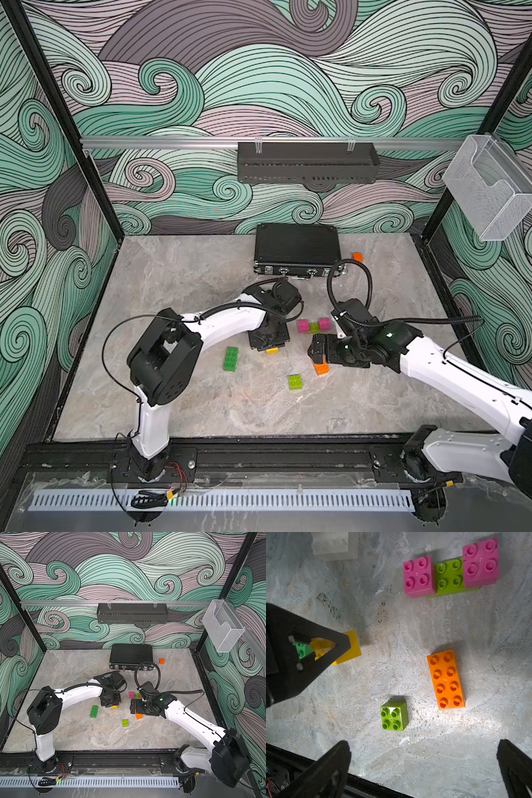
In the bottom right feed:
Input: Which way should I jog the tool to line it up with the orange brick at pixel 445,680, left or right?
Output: Right.
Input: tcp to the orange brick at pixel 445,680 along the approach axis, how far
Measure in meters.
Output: 0.087m.
